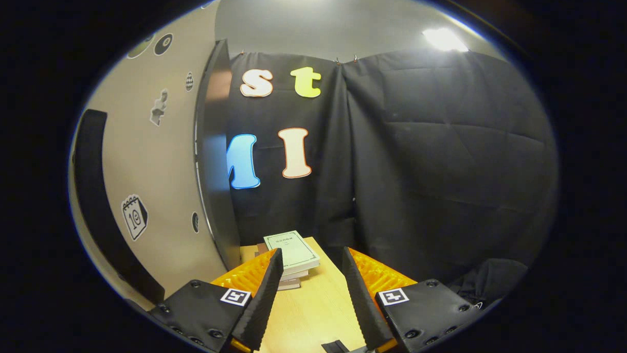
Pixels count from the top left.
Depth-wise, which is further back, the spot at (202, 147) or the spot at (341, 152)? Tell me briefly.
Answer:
Farther: the spot at (341, 152)
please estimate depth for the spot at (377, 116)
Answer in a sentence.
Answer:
Its depth is about 0.750 m.
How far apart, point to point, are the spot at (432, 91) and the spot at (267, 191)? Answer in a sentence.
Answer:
The distance is about 0.975 m.
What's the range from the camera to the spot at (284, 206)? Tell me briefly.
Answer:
Somewhere near 0.807 m.
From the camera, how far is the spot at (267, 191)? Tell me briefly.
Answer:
0.760 m from the camera.
